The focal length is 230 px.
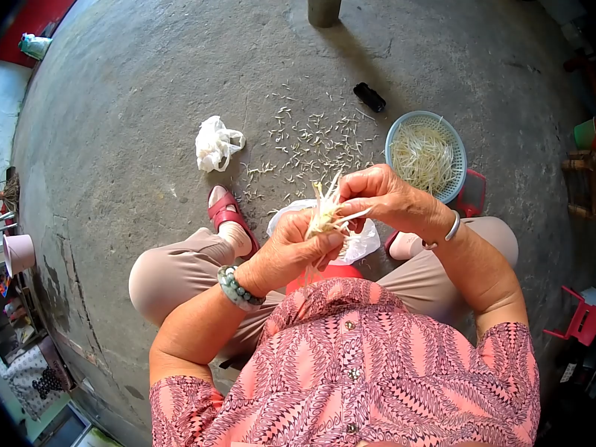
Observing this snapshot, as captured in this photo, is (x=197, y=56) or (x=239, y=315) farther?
(x=197, y=56)

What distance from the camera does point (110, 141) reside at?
0.74 meters

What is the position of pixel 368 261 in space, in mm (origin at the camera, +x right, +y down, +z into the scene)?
(228, 126, 715)

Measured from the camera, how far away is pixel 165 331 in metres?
0.25

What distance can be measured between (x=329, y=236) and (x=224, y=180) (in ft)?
1.81

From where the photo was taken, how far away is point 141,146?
72.7 centimetres

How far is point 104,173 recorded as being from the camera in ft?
2.52

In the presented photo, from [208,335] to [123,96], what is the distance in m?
1.13

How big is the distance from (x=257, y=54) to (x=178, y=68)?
13.30 inches

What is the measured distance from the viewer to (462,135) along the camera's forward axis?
661 mm

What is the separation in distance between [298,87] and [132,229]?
84.6 cm

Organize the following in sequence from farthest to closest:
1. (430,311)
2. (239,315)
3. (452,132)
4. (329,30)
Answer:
(329,30) → (452,132) → (430,311) → (239,315)

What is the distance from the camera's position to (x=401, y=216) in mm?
225

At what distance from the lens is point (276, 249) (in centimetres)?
24.1

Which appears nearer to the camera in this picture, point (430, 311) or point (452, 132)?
point (430, 311)

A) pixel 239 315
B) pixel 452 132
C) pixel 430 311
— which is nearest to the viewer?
pixel 239 315

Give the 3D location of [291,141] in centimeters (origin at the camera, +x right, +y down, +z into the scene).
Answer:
(-2.0, -25.9, 68.9)

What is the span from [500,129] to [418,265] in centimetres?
88.0

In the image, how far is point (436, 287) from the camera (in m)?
0.34

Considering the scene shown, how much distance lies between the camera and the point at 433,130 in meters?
0.60

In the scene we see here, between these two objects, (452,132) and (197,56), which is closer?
(452,132)

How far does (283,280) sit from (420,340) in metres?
0.17

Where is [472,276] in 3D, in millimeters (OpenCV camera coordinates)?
(230, 72, 233)
